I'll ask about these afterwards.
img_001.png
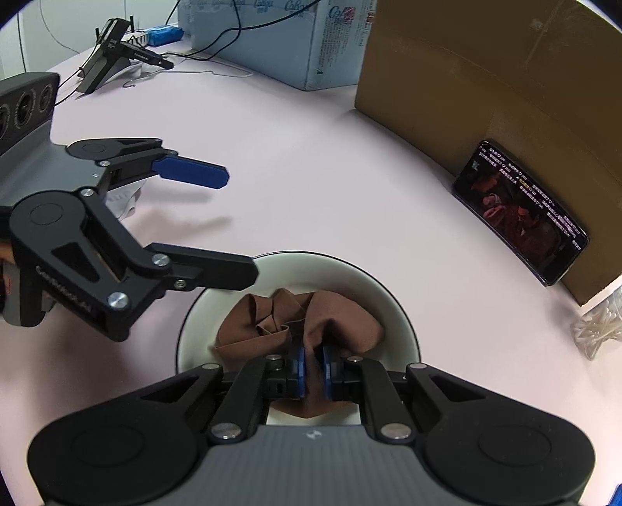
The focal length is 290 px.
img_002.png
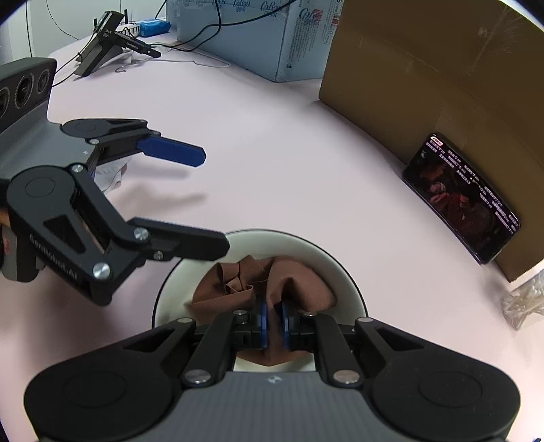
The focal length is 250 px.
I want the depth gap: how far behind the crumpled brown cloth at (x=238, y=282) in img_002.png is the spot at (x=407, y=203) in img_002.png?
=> 0.138 m
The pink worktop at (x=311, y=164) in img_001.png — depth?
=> 0.304 m
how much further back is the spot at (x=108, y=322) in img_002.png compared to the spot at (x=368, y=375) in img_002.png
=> 0.092 m
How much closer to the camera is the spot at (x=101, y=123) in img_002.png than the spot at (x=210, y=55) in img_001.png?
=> 0.354 m
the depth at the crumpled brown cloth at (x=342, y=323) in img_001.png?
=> 0.135 m
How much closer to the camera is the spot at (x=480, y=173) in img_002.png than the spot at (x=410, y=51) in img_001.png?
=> 0.037 m
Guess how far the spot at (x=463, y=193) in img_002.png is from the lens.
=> 0.256 m
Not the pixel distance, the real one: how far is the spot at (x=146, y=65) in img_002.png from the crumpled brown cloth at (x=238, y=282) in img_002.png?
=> 0.586 m
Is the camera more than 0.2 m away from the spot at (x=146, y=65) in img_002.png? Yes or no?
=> yes
